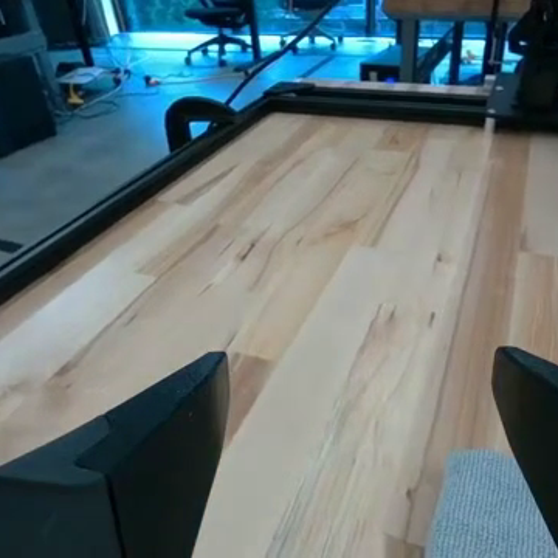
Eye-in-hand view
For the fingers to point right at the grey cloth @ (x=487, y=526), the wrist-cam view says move down.
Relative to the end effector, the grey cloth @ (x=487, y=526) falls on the right.
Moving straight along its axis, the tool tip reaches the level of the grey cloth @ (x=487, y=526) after 59 millimetres.
